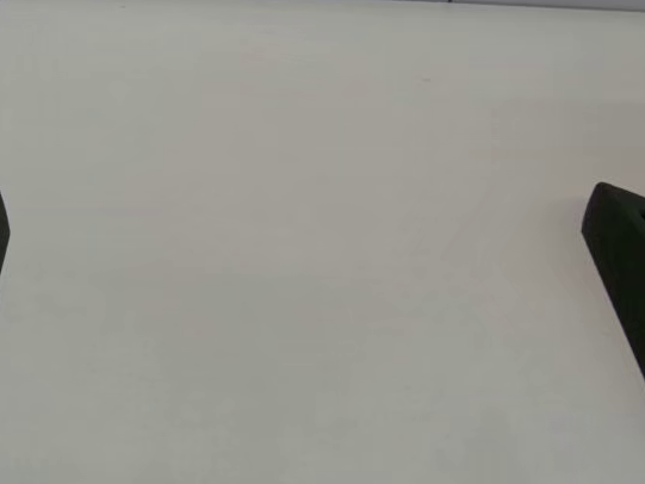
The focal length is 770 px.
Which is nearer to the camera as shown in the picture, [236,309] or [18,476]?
[18,476]

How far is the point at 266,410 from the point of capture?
13.78 inches

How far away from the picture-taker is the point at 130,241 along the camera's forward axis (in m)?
0.425

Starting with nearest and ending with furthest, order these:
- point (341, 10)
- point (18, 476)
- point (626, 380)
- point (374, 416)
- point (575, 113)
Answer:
point (18, 476) < point (374, 416) < point (626, 380) < point (575, 113) < point (341, 10)

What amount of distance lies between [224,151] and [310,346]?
0.172 m

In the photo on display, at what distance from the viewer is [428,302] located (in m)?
0.418

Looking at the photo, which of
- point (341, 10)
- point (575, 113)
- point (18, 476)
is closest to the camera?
point (18, 476)

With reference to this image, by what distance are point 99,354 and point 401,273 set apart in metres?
0.171

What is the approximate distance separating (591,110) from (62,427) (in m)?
0.454

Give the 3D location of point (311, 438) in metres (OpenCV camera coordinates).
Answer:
(-0.006, 0.087, 0.342)

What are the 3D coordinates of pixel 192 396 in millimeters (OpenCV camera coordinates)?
(-60, 71, 350)

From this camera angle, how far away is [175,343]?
37.3 centimetres

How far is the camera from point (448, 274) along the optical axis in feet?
1.435

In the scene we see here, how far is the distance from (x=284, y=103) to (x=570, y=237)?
8.57 inches

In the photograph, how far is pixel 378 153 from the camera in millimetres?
523

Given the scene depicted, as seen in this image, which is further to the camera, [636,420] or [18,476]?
[636,420]

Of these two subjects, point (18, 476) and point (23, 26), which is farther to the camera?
point (23, 26)

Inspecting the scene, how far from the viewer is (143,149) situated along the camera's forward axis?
493 millimetres

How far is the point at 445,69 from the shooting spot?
24.62 inches

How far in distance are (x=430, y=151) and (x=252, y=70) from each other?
0.156 metres

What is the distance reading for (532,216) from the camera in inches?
19.24

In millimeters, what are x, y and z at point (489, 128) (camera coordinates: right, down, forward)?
(118, -82, 564)

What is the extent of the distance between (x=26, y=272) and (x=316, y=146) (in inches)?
8.33
